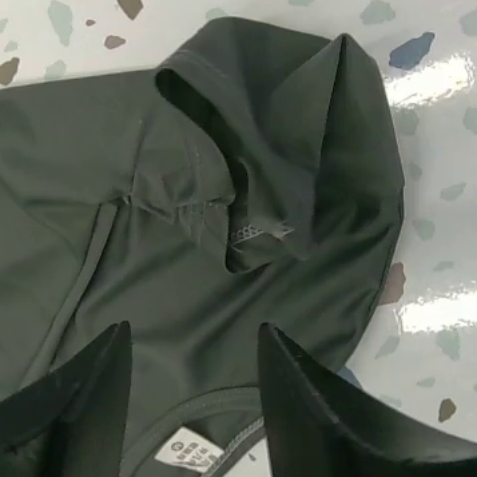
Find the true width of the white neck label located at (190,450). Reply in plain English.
The white neck label located at (190,450): about 2.7 cm.
